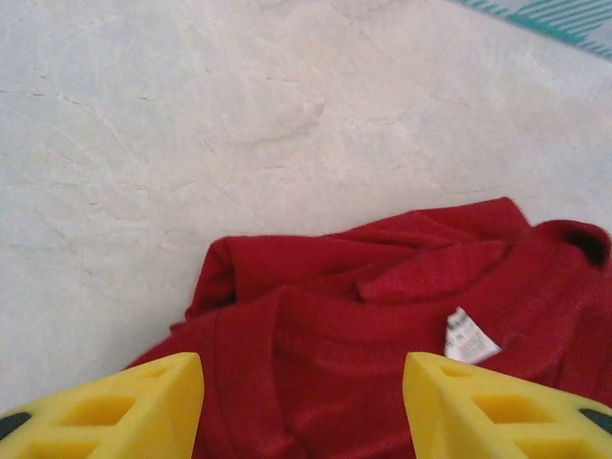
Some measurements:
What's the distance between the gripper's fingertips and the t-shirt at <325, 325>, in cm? 4.5 centimeters
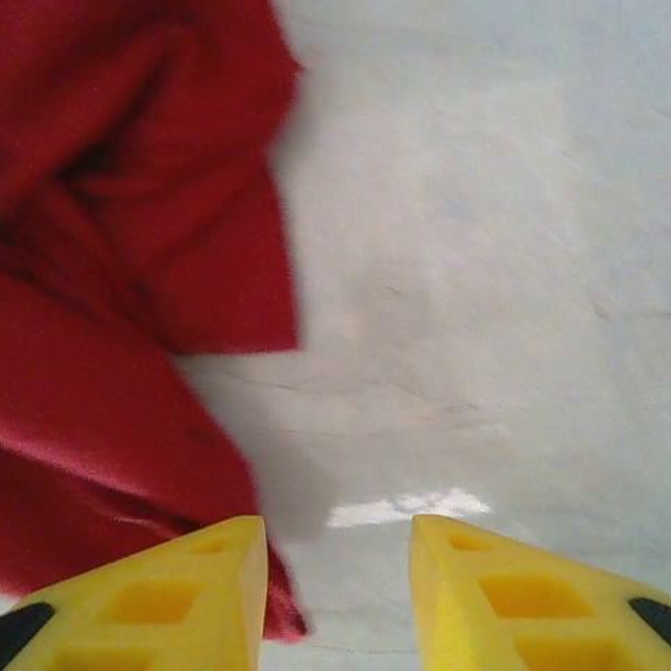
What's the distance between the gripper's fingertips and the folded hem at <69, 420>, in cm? 8.0 centimeters
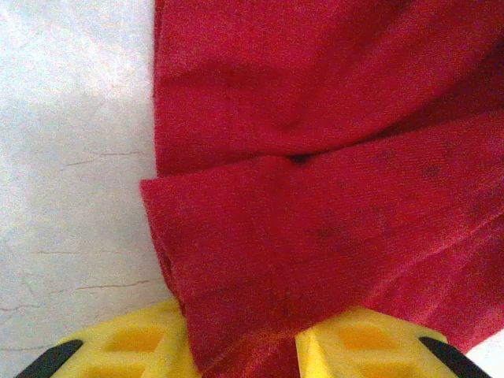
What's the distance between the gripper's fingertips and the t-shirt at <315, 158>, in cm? 4.8 centimeters
